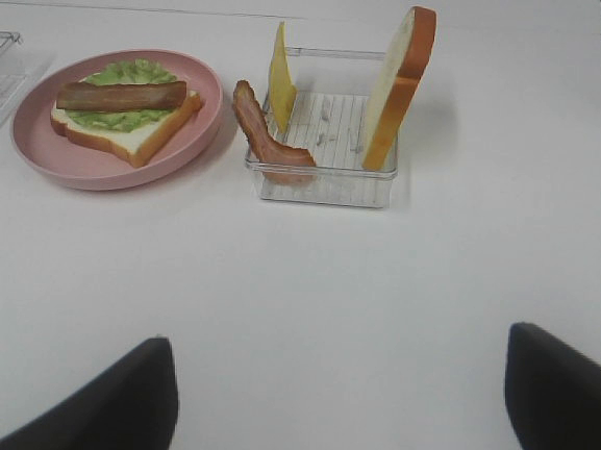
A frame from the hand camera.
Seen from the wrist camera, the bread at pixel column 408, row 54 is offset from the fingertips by 6.8 centimeters to the right.
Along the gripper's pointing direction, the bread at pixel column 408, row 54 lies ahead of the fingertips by 33.9 centimeters.
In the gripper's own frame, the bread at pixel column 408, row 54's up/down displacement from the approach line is 5.4 centimeters up.
